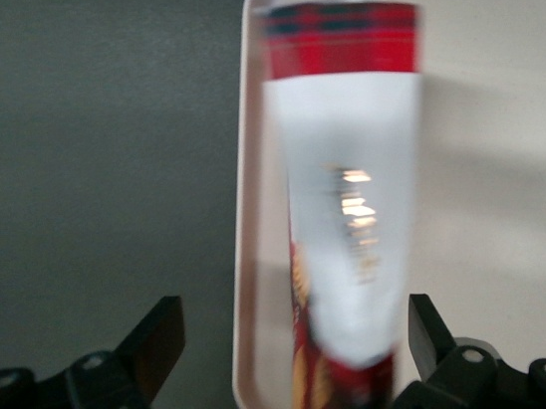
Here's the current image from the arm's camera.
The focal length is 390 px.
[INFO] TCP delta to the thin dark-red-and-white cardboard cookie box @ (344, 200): 1.7 cm to the right, 5.6 cm up and 5.7 cm back
